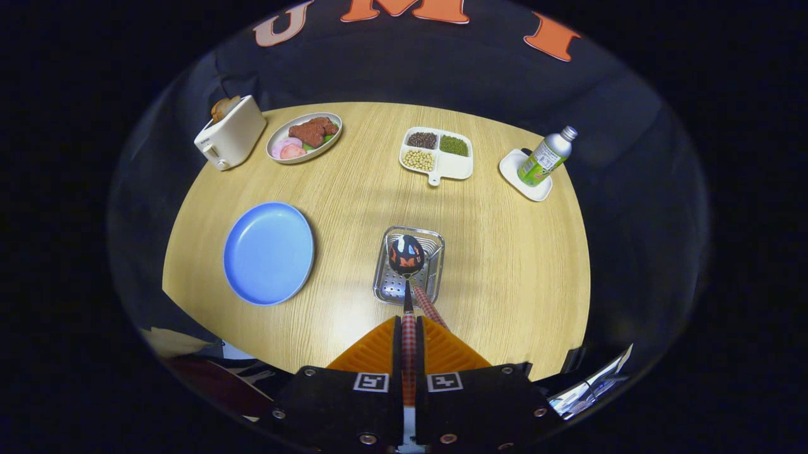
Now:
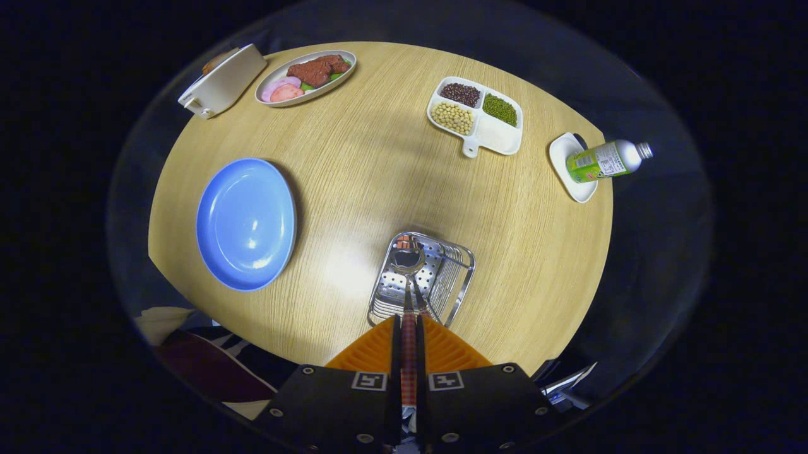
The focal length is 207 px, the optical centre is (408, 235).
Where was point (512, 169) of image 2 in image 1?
[471, 189]
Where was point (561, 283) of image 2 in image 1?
[547, 272]
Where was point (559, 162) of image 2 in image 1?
[511, 175]
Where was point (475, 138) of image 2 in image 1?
[437, 171]
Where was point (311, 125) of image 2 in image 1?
[316, 178]
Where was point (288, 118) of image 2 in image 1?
[297, 174]
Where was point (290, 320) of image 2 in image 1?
[307, 332]
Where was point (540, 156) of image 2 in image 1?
[493, 174]
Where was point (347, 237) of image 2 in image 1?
[353, 256]
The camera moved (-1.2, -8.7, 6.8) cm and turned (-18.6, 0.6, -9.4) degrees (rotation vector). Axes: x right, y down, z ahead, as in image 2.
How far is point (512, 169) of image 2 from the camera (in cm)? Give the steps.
Match in image 1: (471, 189)
Lens distortion: too large to triangulate
Depth by eye ~ 28.2 cm
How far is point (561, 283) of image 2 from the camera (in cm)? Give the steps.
Match in image 1: (547, 272)
Lens distortion: too large to triangulate
Depth by eye ~ 29.5 cm
